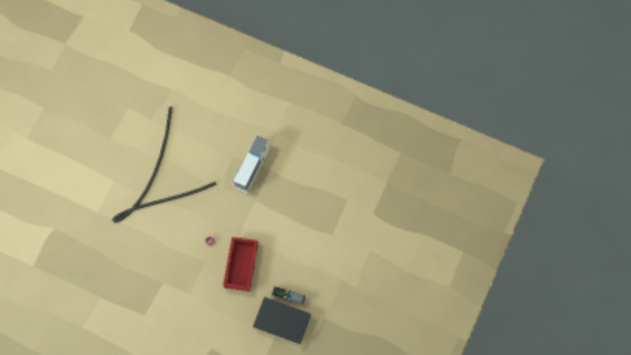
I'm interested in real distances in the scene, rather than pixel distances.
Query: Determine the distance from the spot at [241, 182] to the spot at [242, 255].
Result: around 4.4 inches
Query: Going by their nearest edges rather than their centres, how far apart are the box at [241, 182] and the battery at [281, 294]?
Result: around 6.2 inches
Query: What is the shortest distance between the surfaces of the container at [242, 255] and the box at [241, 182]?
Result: around 3.1 inches
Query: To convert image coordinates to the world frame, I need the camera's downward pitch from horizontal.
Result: around 70°
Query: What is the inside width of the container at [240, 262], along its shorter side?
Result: around 1.3 inches
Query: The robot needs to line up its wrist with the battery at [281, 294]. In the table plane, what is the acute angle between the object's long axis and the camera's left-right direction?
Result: around 17°
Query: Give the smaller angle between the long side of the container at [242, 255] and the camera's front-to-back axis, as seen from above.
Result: around 9°
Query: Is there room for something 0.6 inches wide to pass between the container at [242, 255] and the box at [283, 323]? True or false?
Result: true
